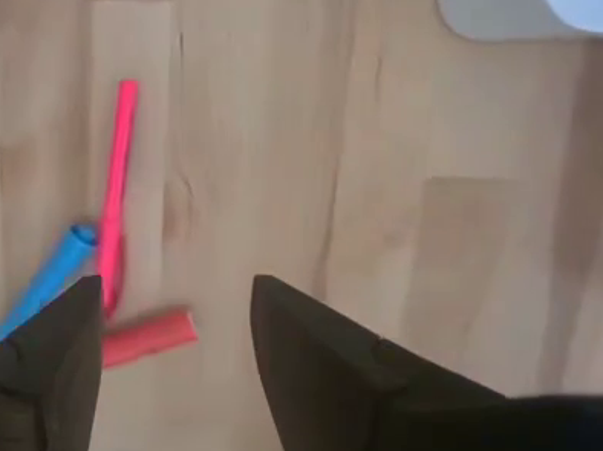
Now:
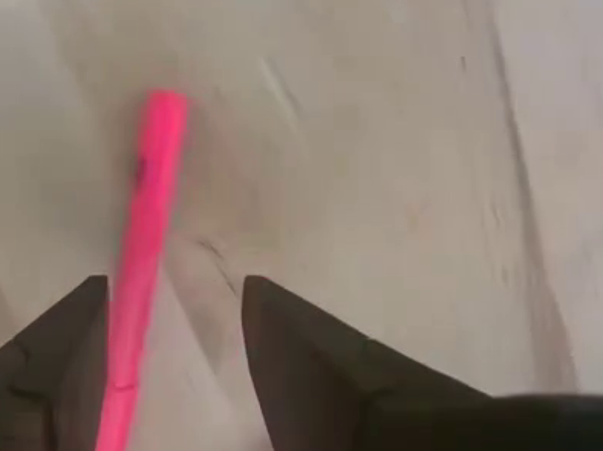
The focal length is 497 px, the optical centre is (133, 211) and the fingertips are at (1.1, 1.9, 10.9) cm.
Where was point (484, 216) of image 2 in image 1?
[309, 221]
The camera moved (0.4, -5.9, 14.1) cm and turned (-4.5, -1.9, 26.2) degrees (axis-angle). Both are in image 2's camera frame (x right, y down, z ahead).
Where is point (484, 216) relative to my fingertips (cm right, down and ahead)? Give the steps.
Match in image 1: (309, 221)
Lens distortion: small
Corrected for the turn = (309, 221) rotated by (4.5, 1.9, -26.2) degrees = (306, 99)
Parallax in x = 306 - 484 = -178 px
Pixels from centre = 306 - 133 = 173 px
Depth = (focal length * move right - pixels from centre * move ahead) / parallax = (497 * 0.4 - 173 * 14.1) / (-178) = (198.8 - 2439.3) / (-178) = -2240.5 / (-178) = 12.6 cm
Right of the camera = (x - centre x) * depth / focal length = (484 - 133) * 12.6 / 497 = 8.9 cm
Down from the camera = (y - centre y) * depth / focal length = (216 - 211) * 12.6 / 497 = 0.1 cm
From the fingertips = (right, down, depth) - fingertips = (8.9, 0.1, 12.6) - (1.1, 1.9, 10.9) = (7.8, -1.8, 1.7) cm
Between the fingers? no
